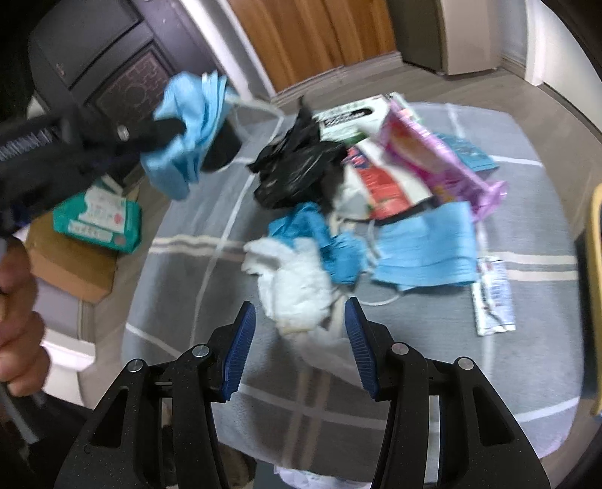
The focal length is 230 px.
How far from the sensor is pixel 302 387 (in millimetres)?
143

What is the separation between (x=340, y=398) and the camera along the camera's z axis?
132 millimetres

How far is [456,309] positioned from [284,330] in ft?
0.393

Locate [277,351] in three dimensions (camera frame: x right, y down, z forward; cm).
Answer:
(-1.9, 7.8, 16.3)

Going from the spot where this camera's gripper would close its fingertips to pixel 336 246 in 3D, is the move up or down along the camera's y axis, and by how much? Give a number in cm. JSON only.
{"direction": "up", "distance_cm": 3.8}

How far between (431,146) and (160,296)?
30.0 centimetres

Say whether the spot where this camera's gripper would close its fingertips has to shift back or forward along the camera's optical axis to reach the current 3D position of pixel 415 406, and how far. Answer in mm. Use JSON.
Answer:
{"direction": "back", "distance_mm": 80}

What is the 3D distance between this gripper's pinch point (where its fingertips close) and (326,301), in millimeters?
19

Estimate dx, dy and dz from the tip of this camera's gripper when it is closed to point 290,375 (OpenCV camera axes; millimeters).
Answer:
(-9, 56, 21)

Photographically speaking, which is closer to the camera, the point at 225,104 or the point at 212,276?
the point at 225,104

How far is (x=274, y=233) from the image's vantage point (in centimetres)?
17.5

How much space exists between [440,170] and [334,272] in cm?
10.8

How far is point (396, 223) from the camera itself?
0.553 ft

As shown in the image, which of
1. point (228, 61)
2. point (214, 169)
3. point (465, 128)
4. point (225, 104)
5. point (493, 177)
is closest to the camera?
point (225, 104)

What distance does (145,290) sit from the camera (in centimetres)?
24.6

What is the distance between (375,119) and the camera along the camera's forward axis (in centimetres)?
22.2

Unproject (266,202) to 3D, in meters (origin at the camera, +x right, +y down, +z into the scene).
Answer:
(-0.026, -0.035, 0.174)

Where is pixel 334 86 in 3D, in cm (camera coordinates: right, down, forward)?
(12.8, -63.5, 73.8)

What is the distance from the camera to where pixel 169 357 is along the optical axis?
0.619 feet

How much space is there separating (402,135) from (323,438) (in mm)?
228

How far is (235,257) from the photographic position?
21.7 cm

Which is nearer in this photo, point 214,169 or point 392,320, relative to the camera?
point 392,320

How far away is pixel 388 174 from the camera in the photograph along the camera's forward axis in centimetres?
18.5

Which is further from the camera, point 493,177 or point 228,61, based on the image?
point 228,61

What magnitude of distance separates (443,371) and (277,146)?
0.219 meters

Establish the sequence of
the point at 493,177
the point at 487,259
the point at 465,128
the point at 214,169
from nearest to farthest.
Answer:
the point at 487,259, the point at 493,177, the point at 465,128, the point at 214,169

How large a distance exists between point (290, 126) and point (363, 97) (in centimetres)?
56.0
